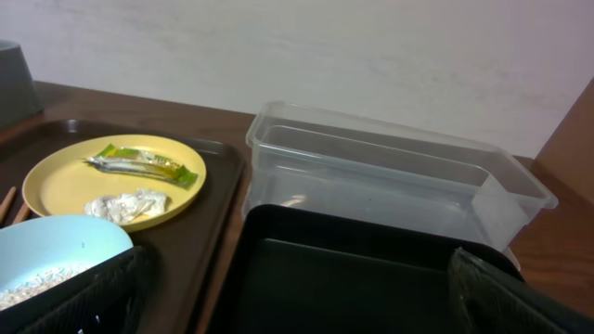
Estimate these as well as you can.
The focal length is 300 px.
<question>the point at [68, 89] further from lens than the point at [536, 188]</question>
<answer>yes</answer>
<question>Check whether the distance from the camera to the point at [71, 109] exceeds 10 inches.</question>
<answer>yes</answer>
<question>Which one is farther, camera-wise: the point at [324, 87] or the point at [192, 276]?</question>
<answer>the point at [324, 87]</answer>
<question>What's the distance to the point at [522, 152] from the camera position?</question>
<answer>25.1 inches</answer>
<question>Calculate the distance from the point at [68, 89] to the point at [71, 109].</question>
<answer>3.8 inches</answer>
